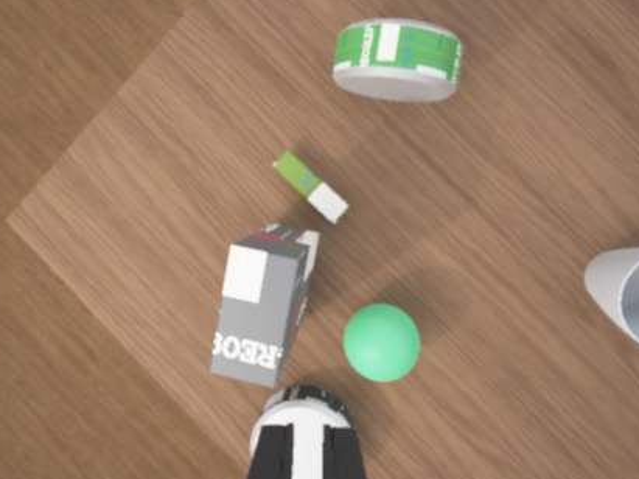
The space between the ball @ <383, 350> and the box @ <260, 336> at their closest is 3.6 cm.
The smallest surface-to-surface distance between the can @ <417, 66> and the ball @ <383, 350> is 15.6 cm.
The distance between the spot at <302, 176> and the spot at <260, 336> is 14.3 cm.
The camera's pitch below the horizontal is 81°.
